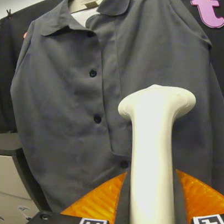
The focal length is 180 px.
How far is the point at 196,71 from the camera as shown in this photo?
0.269 meters

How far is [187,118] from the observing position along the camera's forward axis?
0.908ft

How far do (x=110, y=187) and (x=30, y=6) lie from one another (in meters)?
1.642

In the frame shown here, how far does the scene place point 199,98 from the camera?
0.265 metres

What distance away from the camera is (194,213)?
0.076 metres

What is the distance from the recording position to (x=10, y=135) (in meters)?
0.665

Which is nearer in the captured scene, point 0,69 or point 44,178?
point 44,178

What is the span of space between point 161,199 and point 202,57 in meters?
0.266

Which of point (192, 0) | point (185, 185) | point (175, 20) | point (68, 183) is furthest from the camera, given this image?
point (192, 0)

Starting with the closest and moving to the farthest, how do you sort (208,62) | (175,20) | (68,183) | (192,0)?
(208,62)
(175,20)
(68,183)
(192,0)

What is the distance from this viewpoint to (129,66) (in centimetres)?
32.7

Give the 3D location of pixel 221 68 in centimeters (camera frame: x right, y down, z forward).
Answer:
(57.7, -26.6, 80.8)

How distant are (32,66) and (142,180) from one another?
387 mm

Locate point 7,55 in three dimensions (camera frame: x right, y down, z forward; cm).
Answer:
(-87.1, -48.0, 121.4)

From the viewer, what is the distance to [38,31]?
0.400m

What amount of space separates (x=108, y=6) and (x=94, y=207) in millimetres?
407

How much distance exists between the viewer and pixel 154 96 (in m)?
0.173

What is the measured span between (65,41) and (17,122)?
22.9 cm

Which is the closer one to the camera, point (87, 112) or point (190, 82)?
point (190, 82)

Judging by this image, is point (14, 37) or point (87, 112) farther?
point (14, 37)

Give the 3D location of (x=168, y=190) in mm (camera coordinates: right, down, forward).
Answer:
(33, 59, 102)

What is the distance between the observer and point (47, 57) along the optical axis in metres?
0.380

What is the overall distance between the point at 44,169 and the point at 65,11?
418mm
